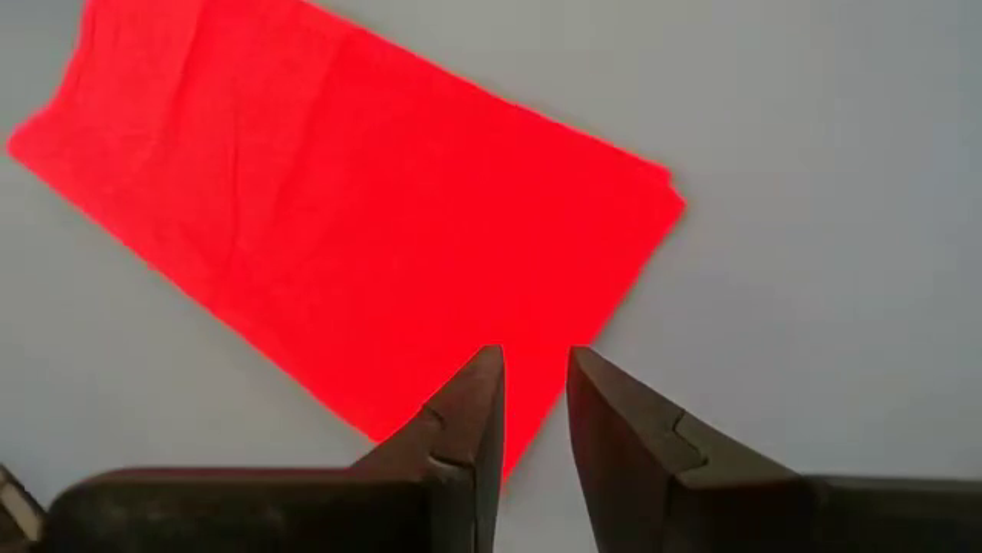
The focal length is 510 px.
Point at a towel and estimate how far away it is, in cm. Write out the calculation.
Position in the image: (338, 215)
Opposite edges: (250, 343), (414, 54)
Span in pixels = √((414 − 250)² + (343 − 54)²) = 332 px
Real span ≈ 21.8 cm
Distance from the camera = focal length × real span ÷ span in pixels = 510 × 21.8 ÷ 332 = 33.5 cm
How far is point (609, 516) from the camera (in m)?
0.081
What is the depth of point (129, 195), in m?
0.375
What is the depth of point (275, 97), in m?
0.327
